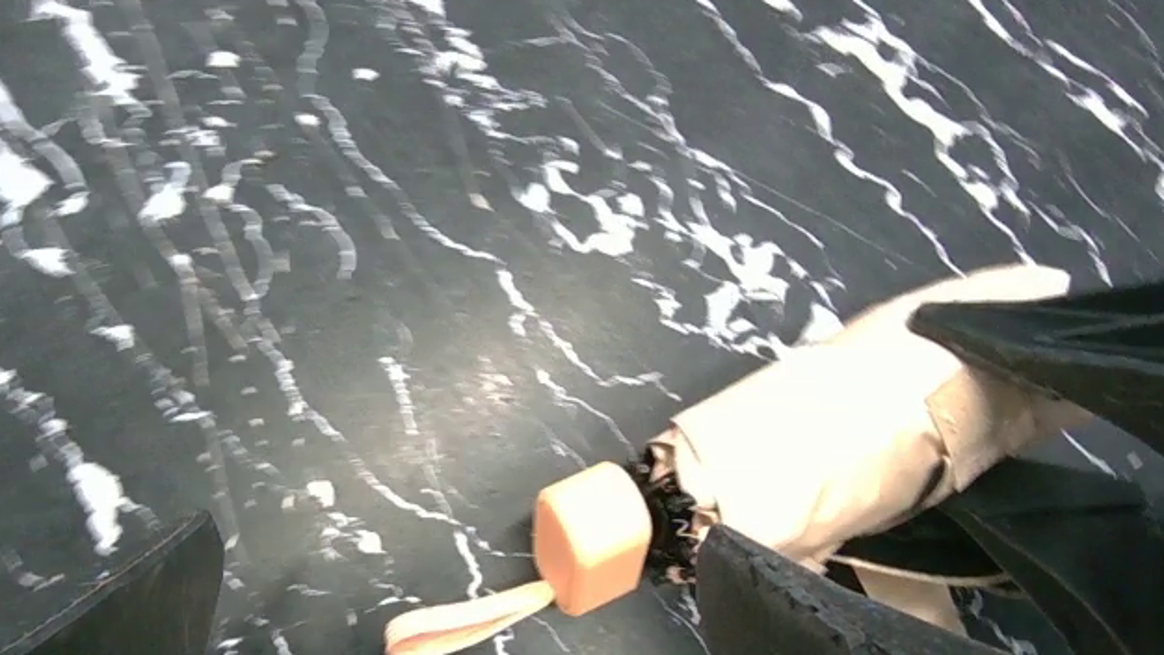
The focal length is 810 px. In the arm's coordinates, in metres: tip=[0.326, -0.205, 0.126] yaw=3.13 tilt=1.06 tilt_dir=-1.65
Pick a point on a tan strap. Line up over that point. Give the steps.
Tan strap: at (430, 631)
Spot straight below the gripper: (415, 560)
Offset right in the picture: about 0.004 m
Offset up in the picture: about -0.021 m
Picture right, in the arm's axes = (cos(yaw), sin(yaw)) = (cos(3.13), sin(3.13)) = (-1.000, 0.012)
Picture up, in the arm's axes = (-sin(yaw), cos(yaw)) = (-0.012, -1.000)
Move = offset right * picture right + offset up * picture up = 0.004 * (-1.000, 0.012) + (-0.021) * (-0.012, -1.000) = (-0.004, 0.021) m
Goal = tip + move = (0.326, -0.205) + (-0.004, 0.021) = (0.322, -0.184) m
Distance to move = sqrt((-0.004)^2 + 0.021^2) = 0.021 m
Lined up before the move (within 0.02 m)? 0.021 >= 0.02, so no
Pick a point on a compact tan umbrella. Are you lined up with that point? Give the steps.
Compact tan umbrella: at (863, 427)
Spot straight below the gripper: (415, 560)
Offset right in the picture: about 0.119 m
Offset up in the picture: about 0.034 m
Picture right, in the arm's axes = (cos(yaw), sin(yaw)) = (cos(3.13), sin(3.13)) = (-1.000, 0.012)
Picture up, in the arm's axes = (-sin(yaw), cos(yaw)) = (-0.012, -1.000)
Move = offset right * picture right + offset up * picture up = 0.119 * (-1.000, 0.012) + 0.034 * (-0.012, -1.000) = (-0.119, -0.033) m
Goal = tip + move = (0.326, -0.205) + (-0.119, -0.033) = (0.207, -0.238) m
Distance to move = sqrt((-0.119)^2 + (-0.033)^2) = 0.123 m
Lined up (within 0.02 m)? 0.123 >= 0.02, so no
